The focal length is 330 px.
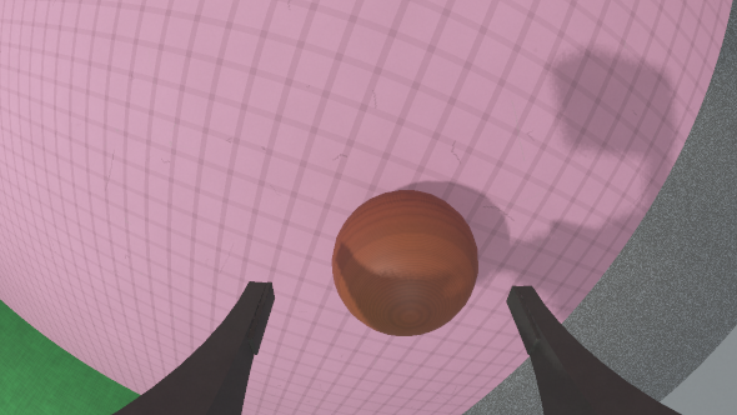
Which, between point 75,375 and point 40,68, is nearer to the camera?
point 40,68

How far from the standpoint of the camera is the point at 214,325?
8.67 inches

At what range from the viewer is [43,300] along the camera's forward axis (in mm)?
242

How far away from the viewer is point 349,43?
0.13 metres

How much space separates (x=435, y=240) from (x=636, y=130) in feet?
0.46

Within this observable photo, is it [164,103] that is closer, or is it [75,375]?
[164,103]

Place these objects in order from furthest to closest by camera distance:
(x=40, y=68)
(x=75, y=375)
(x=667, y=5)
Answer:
1. (x=75, y=375)
2. (x=40, y=68)
3. (x=667, y=5)

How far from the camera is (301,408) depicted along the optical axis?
0.28 m

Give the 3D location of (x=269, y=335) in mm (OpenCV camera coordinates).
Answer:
(-72, 94, 221)

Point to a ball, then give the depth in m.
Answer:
[405,263], 0.111 m

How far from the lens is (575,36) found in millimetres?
120

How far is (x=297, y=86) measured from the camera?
0.454 ft

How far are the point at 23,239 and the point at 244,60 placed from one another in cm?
31.5

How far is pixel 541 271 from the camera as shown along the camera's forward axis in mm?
186

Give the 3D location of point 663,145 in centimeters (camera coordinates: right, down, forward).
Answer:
(18.1, -3.7, 14.1)

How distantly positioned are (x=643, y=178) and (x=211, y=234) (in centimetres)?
26.6

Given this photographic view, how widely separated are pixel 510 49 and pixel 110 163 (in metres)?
0.23

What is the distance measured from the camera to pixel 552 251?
178 mm
